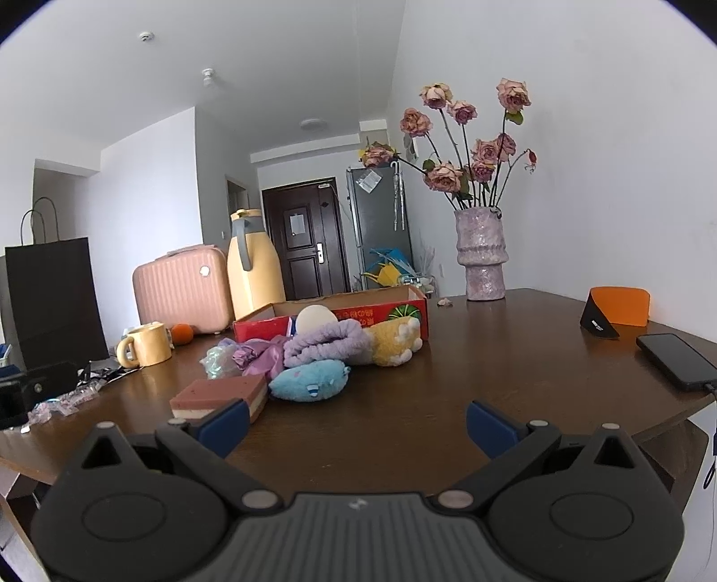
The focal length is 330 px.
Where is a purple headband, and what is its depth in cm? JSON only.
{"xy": [327, 343], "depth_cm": 39.3}
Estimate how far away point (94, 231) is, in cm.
272.7
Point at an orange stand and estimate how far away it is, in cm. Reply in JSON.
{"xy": [620, 310], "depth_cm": 43.1}
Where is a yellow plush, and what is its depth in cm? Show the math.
Position in the image: (394, 343)
Edges: (391, 319), (400, 365)
Apparent span = √((400 - 391)² + (365 - 319)²) = 47 px
True span ≈ 6.1 cm
Depth = focal length · true span / apparent span = 330 · 6.1 / 47 = 42.8 cm
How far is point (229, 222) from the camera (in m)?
3.526
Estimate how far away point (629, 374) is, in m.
0.280
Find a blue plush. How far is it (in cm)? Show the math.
Position in the image: (309, 380)
Edges: (271, 392), (348, 373)
Apparent span = √((348 - 271)² + (392 - 373)²) = 79 px
True span ≈ 8.9 cm
Depth = focal length · true span / apparent span = 330 · 8.9 / 79 = 37.2 cm
